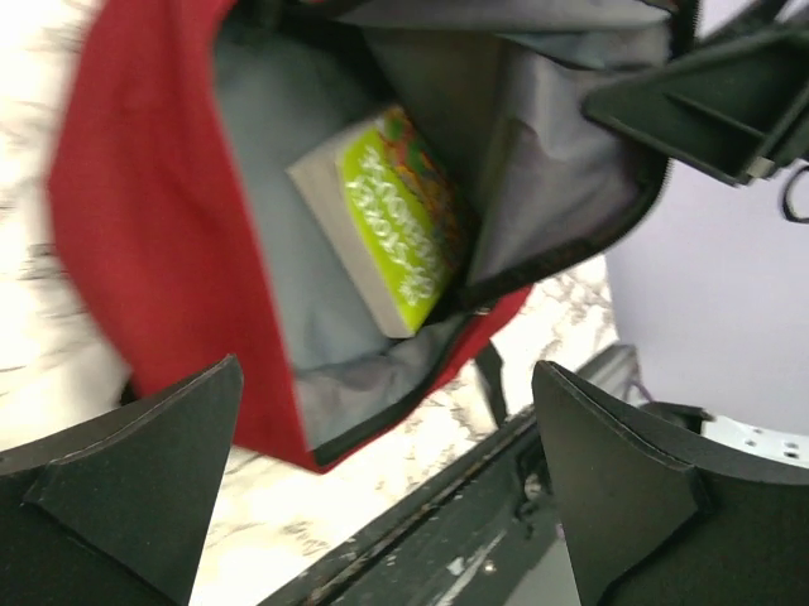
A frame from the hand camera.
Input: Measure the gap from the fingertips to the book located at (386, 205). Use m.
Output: Looks like 0.186 m.
